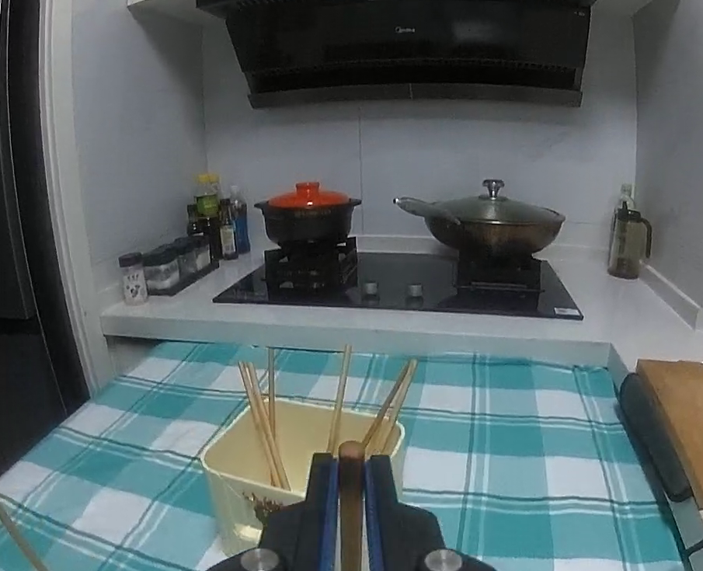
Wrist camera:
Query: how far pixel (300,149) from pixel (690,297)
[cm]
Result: 108
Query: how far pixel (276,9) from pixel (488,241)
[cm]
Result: 75
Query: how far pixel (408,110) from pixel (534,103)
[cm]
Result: 35
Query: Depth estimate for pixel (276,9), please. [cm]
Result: 102
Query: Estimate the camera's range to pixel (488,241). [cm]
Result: 93
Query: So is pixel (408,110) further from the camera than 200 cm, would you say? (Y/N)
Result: N
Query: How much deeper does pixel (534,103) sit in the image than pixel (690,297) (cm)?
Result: 35
